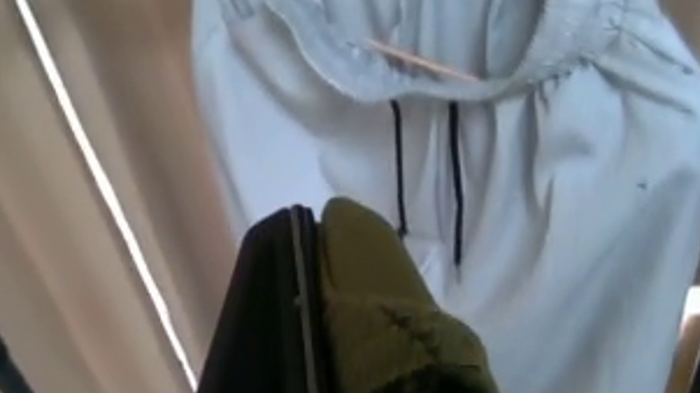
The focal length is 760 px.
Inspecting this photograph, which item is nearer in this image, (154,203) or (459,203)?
(459,203)

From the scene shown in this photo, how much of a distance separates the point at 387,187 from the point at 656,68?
0.320 meters

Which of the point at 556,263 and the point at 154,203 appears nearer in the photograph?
the point at 556,263

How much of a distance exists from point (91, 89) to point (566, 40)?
0.511 meters

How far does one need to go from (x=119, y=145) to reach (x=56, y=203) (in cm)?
8.9

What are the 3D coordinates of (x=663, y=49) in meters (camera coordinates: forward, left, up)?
(0.314, -0.120, 0.056)

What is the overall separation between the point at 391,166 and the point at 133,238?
35.4 cm

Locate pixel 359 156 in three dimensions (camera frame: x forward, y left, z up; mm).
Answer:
(638, -5, 32)

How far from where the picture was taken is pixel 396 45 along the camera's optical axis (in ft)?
1.705

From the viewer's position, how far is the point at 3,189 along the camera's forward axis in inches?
27.53

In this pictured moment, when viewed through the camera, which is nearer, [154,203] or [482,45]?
[482,45]

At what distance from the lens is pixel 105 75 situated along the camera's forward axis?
70.8 cm

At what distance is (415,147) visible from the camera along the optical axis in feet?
1.682

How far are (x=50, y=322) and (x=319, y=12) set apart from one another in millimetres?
514

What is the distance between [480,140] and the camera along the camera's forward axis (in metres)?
0.472

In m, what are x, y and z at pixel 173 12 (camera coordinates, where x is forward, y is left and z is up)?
(0.717, 0.169, 0.174)

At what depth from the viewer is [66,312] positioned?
2.701 ft

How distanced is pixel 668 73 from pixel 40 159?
0.574 meters

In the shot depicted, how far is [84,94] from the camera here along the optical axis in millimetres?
704

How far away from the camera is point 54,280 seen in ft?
2.591

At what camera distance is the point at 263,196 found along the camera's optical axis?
0.686 meters
